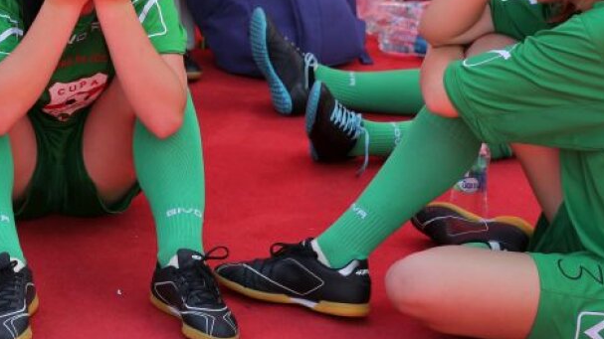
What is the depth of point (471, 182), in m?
2.695
